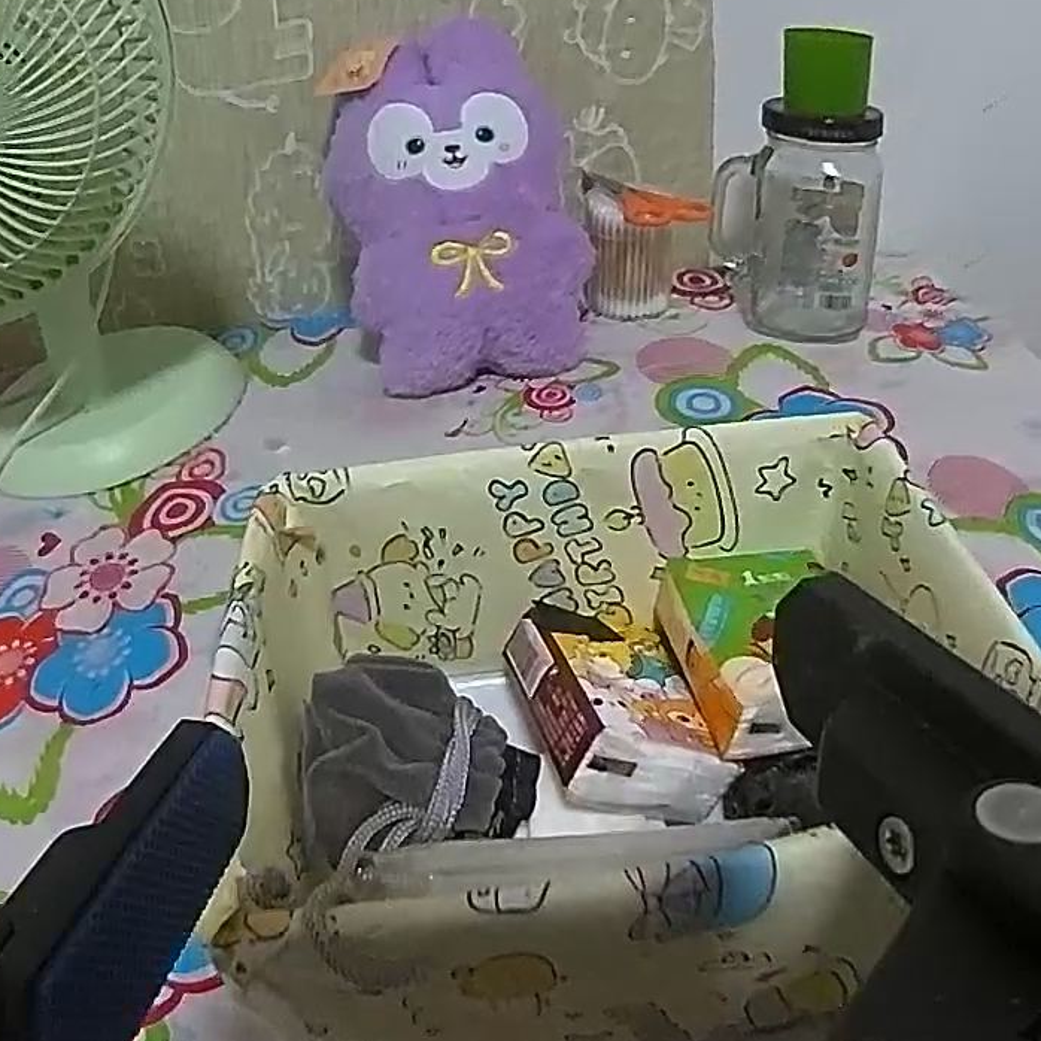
**Does the green lid fail to be farther from the camera than the grey drawstring pouch?**
no

**If you cut out the purple plush bunny and the green lid and pasted them in a row keeping their left-to-right order, which would be leftmost, the purple plush bunny or the green lid?**
the purple plush bunny

**Once the image is turned upside down by a half-turn rotation, is the green lid on the right or left of the purple plush bunny?**
left

**In a coordinate system for this image where y increases upward, would the purple plush bunny get a higher y value than the grey drawstring pouch?**
yes

